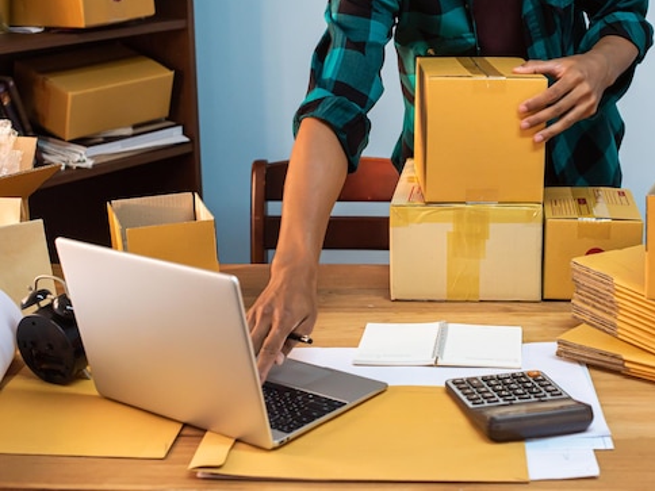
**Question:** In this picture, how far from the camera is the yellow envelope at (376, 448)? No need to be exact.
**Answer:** 173 cm, roughly.

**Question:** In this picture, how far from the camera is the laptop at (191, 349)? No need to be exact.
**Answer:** 170 cm, roughly.

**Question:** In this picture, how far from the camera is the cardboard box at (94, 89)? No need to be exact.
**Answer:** 327 cm, roughly.

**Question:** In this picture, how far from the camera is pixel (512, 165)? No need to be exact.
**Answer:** 211 cm, roughly.

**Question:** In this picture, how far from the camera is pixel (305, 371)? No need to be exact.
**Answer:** 189 cm, roughly.

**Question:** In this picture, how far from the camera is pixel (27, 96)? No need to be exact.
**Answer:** 336 cm, roughly.

